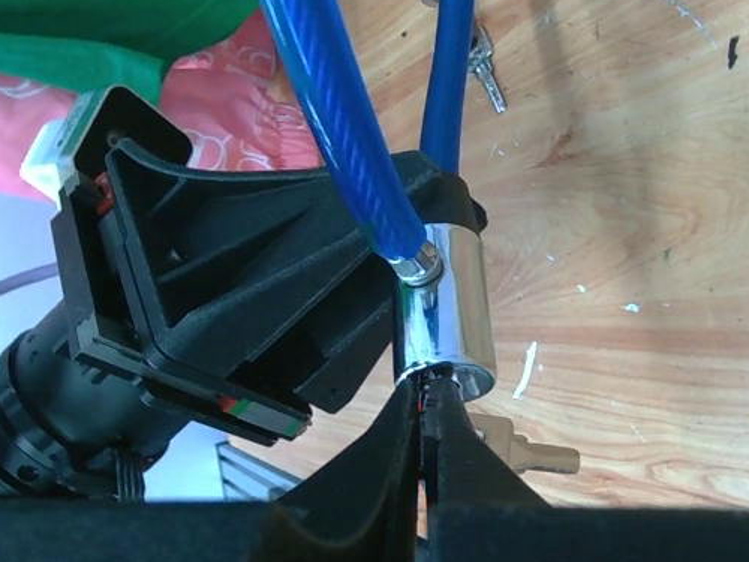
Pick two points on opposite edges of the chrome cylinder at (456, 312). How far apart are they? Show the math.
Physical span ≈ 2.2 cm
Edges: (399, 312), (489, 312)
Span in pixels = 489 - 399 = 90 px
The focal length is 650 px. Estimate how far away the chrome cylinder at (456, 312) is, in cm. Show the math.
Distance from the camera = focal length × physical span / span in pixels = 650 × 2.2 / 90 = 15.9 cm
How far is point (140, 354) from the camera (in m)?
0.16
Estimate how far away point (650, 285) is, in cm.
23.4
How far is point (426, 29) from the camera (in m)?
0.32
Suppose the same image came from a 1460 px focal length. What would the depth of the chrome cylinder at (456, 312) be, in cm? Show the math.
Distance from the camera = focal length × physical span / span in pixels = 1460 × 2.2 / 90 = 35.7 cm
